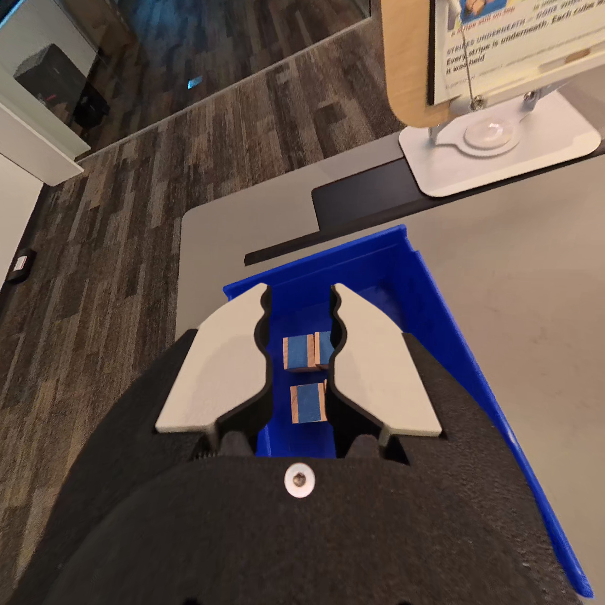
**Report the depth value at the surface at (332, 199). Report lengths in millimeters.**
431 millimeters

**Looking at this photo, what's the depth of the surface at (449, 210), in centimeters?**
36.2 centimeters

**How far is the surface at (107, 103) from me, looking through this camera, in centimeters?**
293.1 centimeters

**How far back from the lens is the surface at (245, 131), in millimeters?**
1870 millimeters

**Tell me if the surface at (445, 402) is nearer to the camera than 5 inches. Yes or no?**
Yes

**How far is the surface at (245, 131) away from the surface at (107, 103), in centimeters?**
235.3 centimeters

